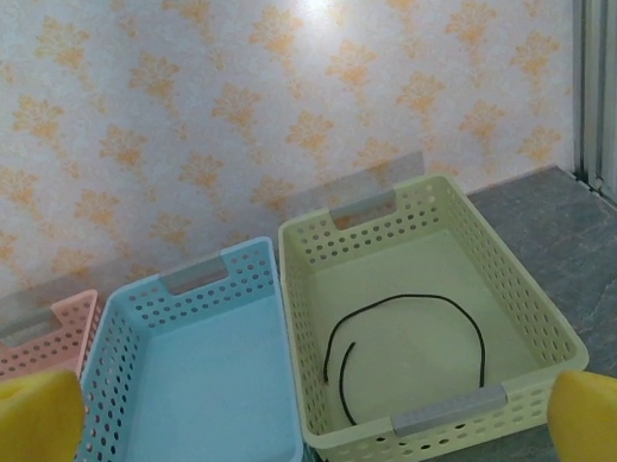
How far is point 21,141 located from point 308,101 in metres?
0.334

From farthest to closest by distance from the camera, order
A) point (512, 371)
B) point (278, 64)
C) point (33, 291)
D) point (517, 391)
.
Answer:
point (33, 291) → point (278, 64) → point (512, 371) → point (517, 391)

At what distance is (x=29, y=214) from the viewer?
582 millimetres

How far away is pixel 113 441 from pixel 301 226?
296mm

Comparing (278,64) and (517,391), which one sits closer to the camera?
(517,391)

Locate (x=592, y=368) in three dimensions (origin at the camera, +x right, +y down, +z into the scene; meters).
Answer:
(0.241, 0.117, 0.390)

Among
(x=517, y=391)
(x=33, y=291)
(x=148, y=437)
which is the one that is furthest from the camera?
(x=33, y=291)

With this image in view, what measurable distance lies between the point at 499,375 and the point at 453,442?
8.2cm

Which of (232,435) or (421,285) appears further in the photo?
(421,285)

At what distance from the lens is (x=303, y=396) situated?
36.2 centimetres

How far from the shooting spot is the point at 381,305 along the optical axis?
1.696ft

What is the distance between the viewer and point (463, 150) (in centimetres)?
60.5

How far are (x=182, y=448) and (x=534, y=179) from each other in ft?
1.750

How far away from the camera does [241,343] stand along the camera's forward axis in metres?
0.539

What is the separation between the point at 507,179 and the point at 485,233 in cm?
22.7

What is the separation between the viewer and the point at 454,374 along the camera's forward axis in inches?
16.64

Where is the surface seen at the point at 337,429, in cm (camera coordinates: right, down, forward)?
(2.5, 17.7, 41.8)

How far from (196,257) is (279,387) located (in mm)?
245

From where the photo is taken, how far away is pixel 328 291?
0.562 metres

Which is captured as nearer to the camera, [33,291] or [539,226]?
[539,226]

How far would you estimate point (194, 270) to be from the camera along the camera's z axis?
559mm

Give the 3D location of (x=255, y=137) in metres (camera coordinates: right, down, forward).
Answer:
(-0.065, -0.114, 0.563)

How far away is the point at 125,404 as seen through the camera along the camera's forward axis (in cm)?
49.9
